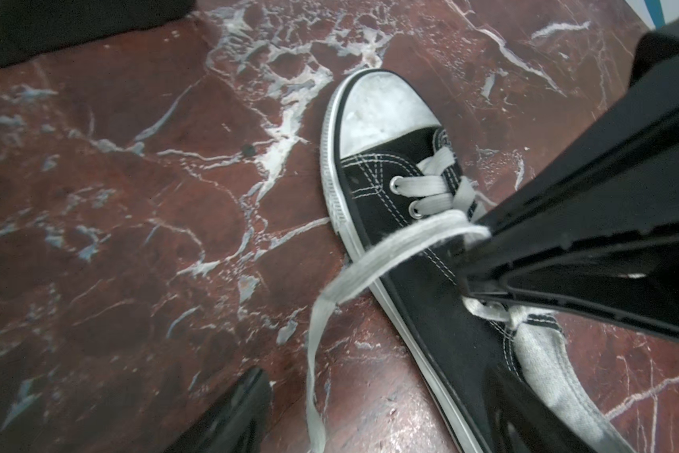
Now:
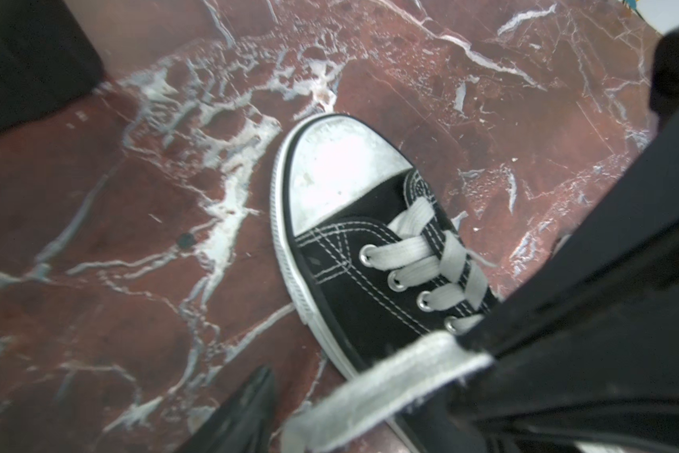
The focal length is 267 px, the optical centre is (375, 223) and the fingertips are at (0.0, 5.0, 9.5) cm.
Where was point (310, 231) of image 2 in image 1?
[354, 155]
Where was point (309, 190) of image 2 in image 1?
[358, 124]
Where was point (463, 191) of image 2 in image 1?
[478, 164]
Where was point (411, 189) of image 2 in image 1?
[439, 140]
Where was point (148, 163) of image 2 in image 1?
[224, 83]
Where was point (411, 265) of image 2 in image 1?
[430, 197]
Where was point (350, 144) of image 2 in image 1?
[395, 95]
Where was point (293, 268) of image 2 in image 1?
[335, 183]
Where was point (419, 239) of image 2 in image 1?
[439, 178]
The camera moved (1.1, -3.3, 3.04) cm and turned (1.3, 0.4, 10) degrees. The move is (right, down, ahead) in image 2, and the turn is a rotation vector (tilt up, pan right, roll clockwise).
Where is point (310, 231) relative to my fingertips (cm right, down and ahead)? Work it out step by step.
Match in image 1: (354, 155)
Lens distortion: small, but non-square pixels can throw off triangulation
Estimated depth ≈ 12.2 cm
Right of the camera = (x - centre x) · depth / focal length = (310 - 375) · 12.2 / 267 = -3.0 cm
Down from the camera = (y - centre y) · depth / focal length = (231 - 223) · 12.2 / 267 = 0.4 cm
Offset = (right, down, depth) - fingertips = (-3.0, 0.4, 12.2) - (0.0, 5.0, 9.5) = (-3.0, -4.6, 2.7) cm
Between the fingers? no
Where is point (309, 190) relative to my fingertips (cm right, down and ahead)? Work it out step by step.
Match in image 1: (358, 124)
Lens distortion: small, but non-square pixels can throw off triangulation
Estimated depth ≈ 12.5 cm
Right of the camera = (x - centre x) · depth / focal length = (309 - 375) · 12.5 / 267 = -3.1 cm
Down from the camera = (y - centre y) · depth / focal length = (190 - 223) · 12.5 / 267 = -1.5 cm
Offset = (right, down, depth) - fingertips = (-3.1, -1.5, 12.5) - (0.0, 5.0, 9.5) = (-3.1, -6.5, 3.0) cm
Between the fingers? no
